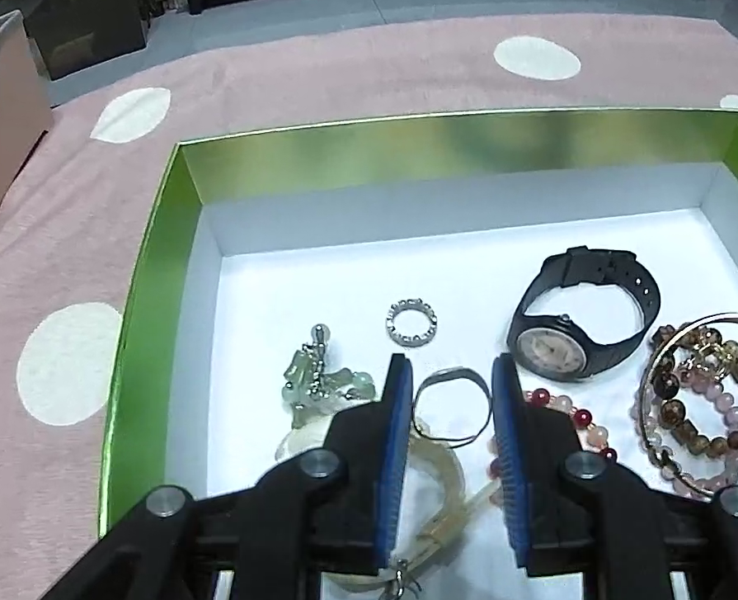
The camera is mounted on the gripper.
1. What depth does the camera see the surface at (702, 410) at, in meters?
Its depth is about 0.180 meters.
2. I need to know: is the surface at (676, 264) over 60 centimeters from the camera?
No.
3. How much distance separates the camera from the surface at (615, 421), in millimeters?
That's 184 millimeters.
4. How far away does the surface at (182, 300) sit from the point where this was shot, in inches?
It's about 7.5 inches away.
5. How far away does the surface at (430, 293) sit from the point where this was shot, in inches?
It's roughly 9.0 inches from the lens.
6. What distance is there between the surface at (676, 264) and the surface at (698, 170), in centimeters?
Close to 5.3 centimeters.
